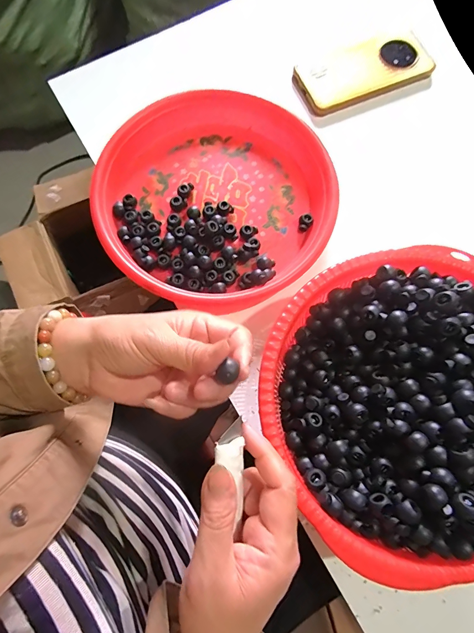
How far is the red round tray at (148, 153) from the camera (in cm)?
36.8
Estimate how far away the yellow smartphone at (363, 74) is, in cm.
41.1
